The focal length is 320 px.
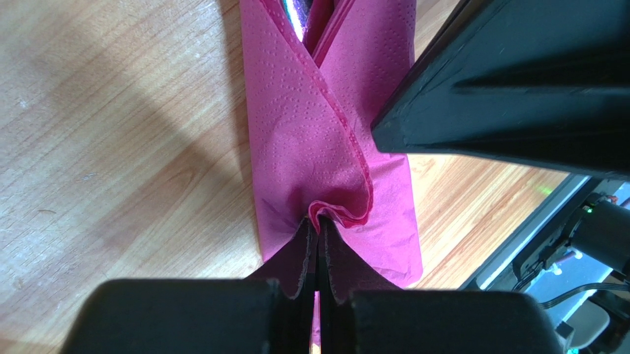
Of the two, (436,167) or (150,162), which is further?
(436,167)

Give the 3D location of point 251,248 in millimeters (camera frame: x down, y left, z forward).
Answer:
(31, 31, 145)

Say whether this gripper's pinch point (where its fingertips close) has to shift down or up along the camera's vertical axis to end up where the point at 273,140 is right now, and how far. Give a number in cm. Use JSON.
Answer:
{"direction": "up", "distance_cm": 3.3}

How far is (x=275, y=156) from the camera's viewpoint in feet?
0.390

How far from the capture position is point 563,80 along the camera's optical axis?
7.3cm

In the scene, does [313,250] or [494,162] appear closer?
[313,250]

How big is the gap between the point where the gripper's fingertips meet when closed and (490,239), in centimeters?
21.4

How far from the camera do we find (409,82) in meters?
0.094

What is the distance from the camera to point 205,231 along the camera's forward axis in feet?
0.422

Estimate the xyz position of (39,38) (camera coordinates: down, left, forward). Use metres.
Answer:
(-0.035, 0.069, 0.078)

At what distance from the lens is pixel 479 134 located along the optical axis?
0.097m

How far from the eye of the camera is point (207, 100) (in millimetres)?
106

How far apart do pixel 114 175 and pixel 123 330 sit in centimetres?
8.7

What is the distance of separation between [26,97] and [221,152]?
54 millimetres

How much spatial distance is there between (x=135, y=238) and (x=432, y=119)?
0.361ft

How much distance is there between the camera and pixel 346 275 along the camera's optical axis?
0.078m

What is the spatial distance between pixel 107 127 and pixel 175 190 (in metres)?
0.030

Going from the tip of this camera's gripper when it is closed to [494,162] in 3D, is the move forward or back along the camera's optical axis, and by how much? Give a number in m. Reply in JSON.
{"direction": "forward", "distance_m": 0.078}

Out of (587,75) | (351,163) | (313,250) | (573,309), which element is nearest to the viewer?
(587,75)

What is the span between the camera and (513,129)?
92 mm

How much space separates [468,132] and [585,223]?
35.1cm

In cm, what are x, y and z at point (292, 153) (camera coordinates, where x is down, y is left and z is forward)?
(-1.0, 1.0, 11.8)

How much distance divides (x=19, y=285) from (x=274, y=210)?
0.283 feet

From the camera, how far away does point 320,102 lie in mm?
108

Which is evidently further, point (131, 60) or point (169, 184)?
point (169, 184)

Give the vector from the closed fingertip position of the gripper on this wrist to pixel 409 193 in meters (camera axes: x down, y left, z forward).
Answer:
(-0.011, -0.049, 0.024)

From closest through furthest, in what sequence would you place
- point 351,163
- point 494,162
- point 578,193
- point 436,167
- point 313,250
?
point 313,250 → point 351,163 → point 436,167 → point 494,162 → point 578,193
